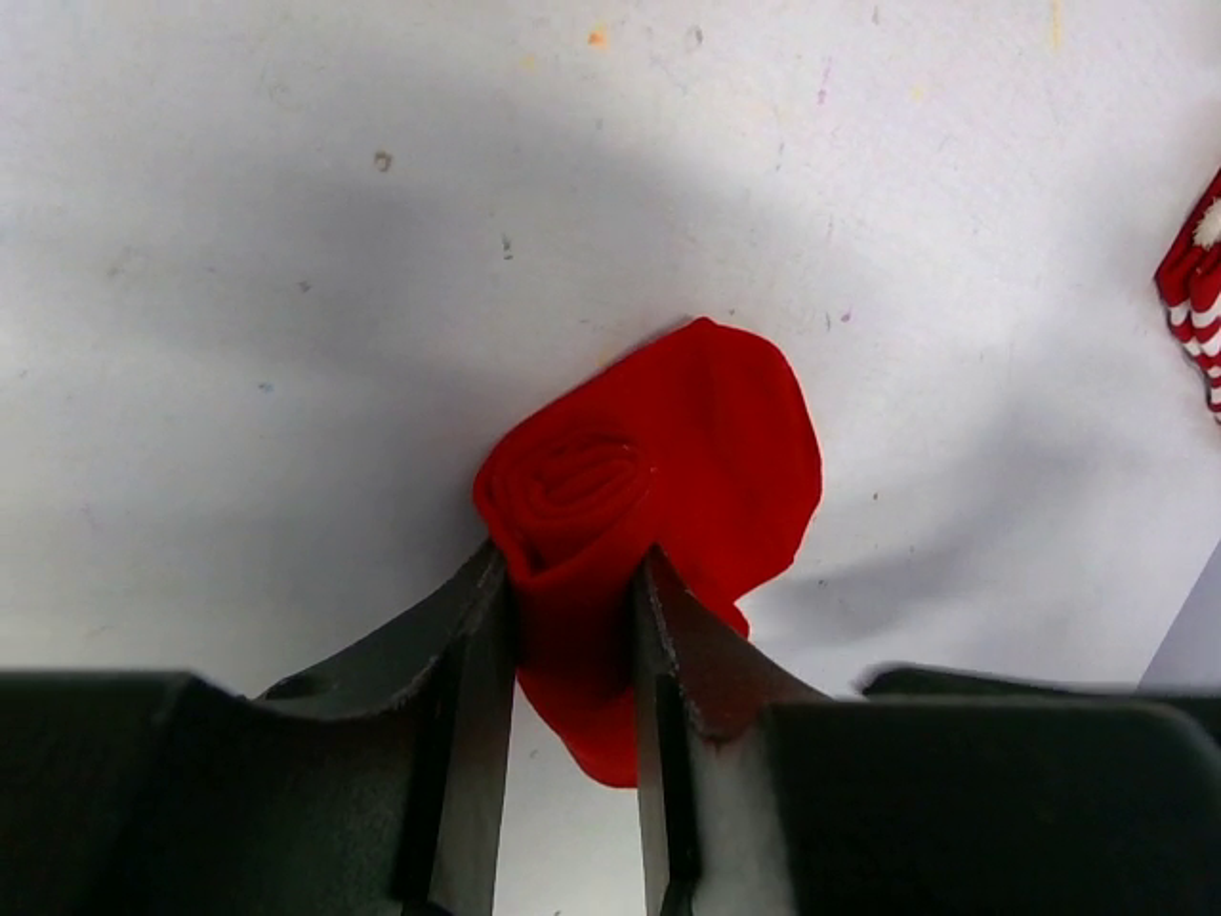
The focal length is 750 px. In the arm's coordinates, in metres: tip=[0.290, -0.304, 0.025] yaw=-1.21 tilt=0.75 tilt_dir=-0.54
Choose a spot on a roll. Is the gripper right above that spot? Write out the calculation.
Roll: at (649, 449)
Going straight down, the gripper lands at: (578, 551)
Gap right in the image ≈ 0.018 m
Gap up in the image ≈ 0.018 m
Image right, in the arm's axes = (cos(yaw), sin(yaw)) = (cos(-1.21), sin(-1.21)) = (0.353, -0.936)
Image up, in the arm's axes = (-sin(yaw), cos(yaw)) = (0.936, 0.353)
Move = gap right · image right + gap up · image up = 0.018 · (0.353, -0.936) + 0.018 · (0.936, 0.353) = (0.023, -0.010) m
Goal = tip + move = (0.290, -0.304) + (0.023, -0.010) = (0.313, -0.314) m
Length of the move = √(0.023² + (-0.010)²) = 0.025 m
Lined up (within 0.02 m)? 0.025 ≥ 0.02, so no
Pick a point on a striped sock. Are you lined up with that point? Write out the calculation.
Striped sock: at (1199, 287)
Going straight down, the gripper lands at: (578, 551)
Gap right in the image ≈ 0.279 m
Gap up in the image ≈ 0.021 m
Image right, in the arm's axes = (cos(yaw), sin(yaw)) = (cos(-1.21), sin(-1.21)) = (0.353, -0.936)
Image up, in the arm's axes = (-sin(yaw), cos(yaw)) = (0.936, 0.353)
Move = gap right · image right + gap up · image up = 0.279 · (0.353, -0.936) + 0.021 · (0.936, 0.353) = (0.118, -0.254) m
Goal = tip + move = (0.290, -0.304) + (0.118, -0.254) = (0.408, -0.558) m
Length of the move = √(0.118² + (-0.254)²) = 0.280 m
Lined up (within 0.02 m)? 0.280 ≥ 0.02, so no
